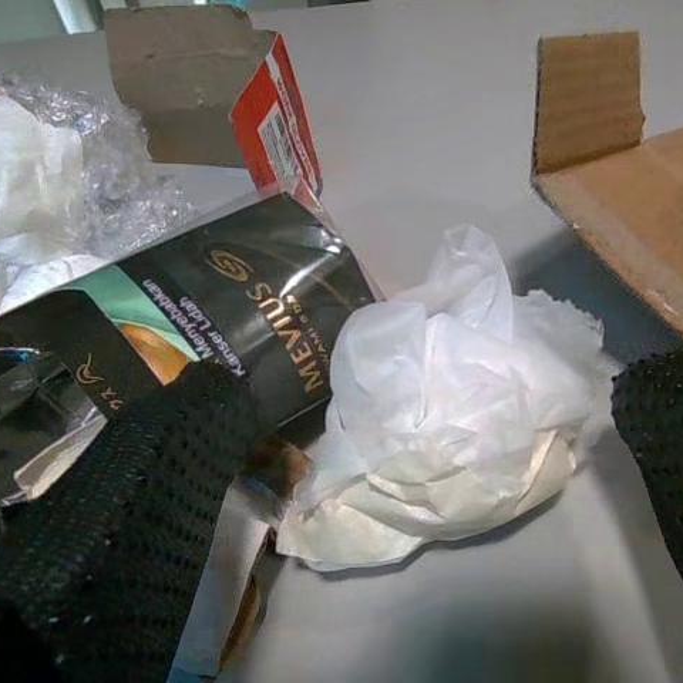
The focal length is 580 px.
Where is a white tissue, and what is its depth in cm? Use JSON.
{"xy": [466, 380], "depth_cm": 10.2}
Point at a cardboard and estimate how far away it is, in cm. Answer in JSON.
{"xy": [209, 81], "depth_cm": 21.3}
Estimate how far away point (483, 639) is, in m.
0.096
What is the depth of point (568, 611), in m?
0.097
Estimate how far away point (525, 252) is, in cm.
17.8
